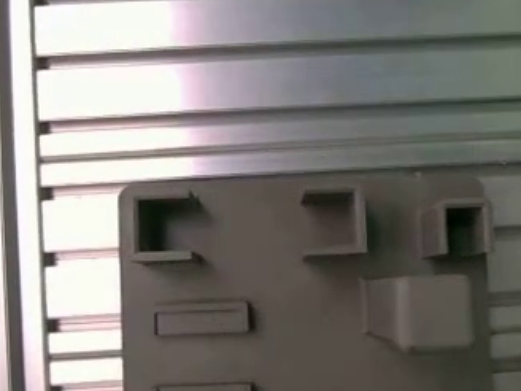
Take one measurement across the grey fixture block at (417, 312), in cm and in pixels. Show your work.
Actual size ≈ 2.8 cm
Endpoints: (415, 277), (421, 352)
Size in pixels = √((421 - 415)² + (352 - 277)²) = 75 px
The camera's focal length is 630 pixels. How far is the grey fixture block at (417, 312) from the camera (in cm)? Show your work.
Distance from the camera = focal length · actual size / size in pixels = 630 · 2.8 / 75 = 23.5 cm
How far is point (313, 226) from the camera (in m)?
0.373
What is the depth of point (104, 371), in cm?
37.6
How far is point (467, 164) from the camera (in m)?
0.384
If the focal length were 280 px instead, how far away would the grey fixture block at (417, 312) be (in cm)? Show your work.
Distance from the camera = focal length · actual size / size in pixels = 280 · 2.8 / 75 = 10.5 cm
